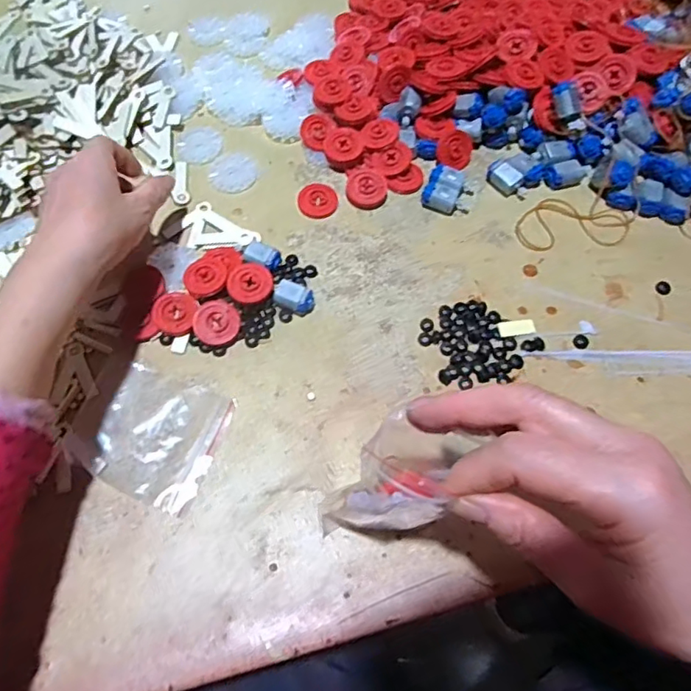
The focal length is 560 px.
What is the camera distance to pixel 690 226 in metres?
0.454

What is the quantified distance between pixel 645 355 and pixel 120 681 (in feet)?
1.259

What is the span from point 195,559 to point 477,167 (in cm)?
36.8

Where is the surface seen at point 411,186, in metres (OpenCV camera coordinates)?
(0.052, -0.132, 0.460)

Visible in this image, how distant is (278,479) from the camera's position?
360mm

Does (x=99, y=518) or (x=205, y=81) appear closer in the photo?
(x=99, y=518)

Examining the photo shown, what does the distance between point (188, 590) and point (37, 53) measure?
0.464 metres

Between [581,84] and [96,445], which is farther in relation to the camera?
[581,84]

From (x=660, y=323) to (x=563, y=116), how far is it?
6.94 inches

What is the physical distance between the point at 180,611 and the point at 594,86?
1.587 feet

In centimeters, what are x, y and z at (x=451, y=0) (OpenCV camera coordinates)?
(10.4, -34.3, 54.1)

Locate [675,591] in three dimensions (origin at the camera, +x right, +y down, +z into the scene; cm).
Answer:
(11.3, 8.4, 21.6)

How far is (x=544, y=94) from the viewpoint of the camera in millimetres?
455

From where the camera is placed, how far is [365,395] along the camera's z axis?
1.267ft

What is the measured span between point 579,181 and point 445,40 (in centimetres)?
17.1

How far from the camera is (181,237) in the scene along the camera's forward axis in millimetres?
427

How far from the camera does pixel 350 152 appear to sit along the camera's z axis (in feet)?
1.491

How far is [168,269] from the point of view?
412 mm

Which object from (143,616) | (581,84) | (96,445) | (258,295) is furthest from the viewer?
(581,84)

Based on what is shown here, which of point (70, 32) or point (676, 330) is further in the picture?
point (70, 32)

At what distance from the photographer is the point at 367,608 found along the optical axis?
1.092 ft

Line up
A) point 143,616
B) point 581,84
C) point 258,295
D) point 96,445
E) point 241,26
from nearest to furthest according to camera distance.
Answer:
point 143,616 → point 96,445 → point 258,295 → point 581,84 → point 241,26

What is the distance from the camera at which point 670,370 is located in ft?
1.328
